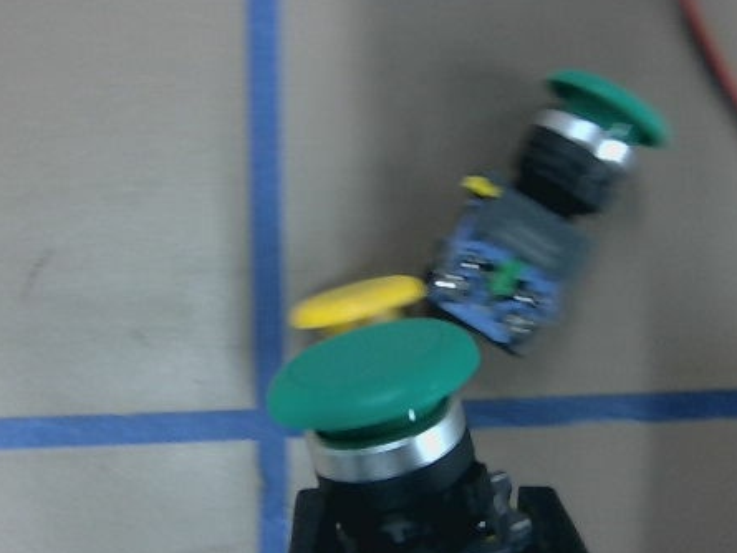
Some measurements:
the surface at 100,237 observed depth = 9.2 in
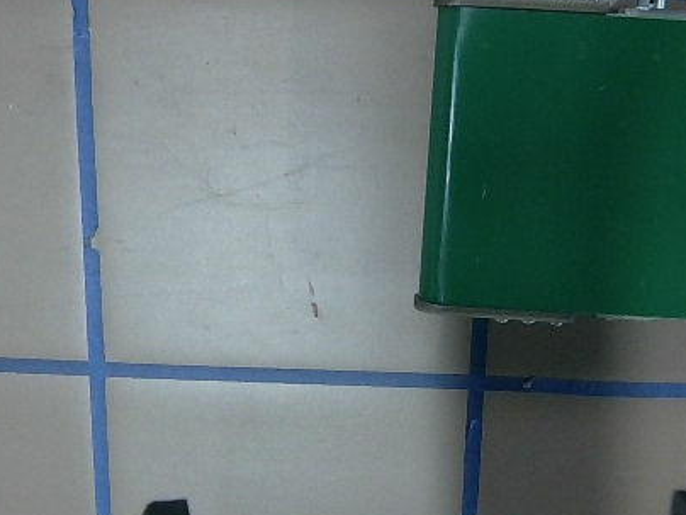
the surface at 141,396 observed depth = 20.1 in
